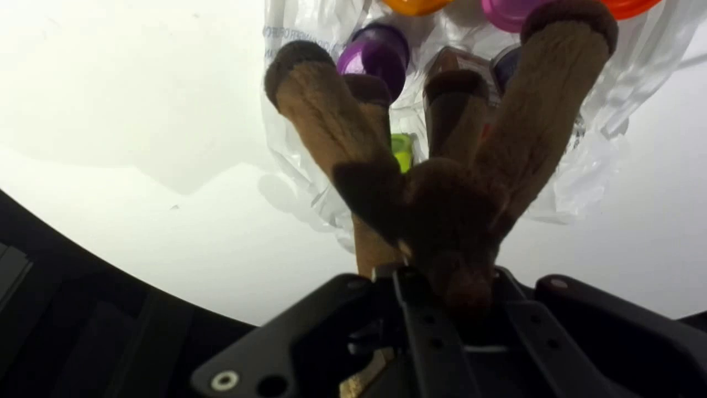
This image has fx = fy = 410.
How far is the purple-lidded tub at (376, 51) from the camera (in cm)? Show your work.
True size ≈ 3.9 cm
Edge pixels: (349, 42), (406, 70)
Size in the image = √((406 − 349)² + (70 − 42)²) = 64 px
Depth = focal length × true size ÷ size in the image = 410 × 3.9 ÷ 64 = 25.0 cm
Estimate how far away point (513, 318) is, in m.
0.098
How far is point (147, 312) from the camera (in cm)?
135.9
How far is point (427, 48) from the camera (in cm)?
29.6
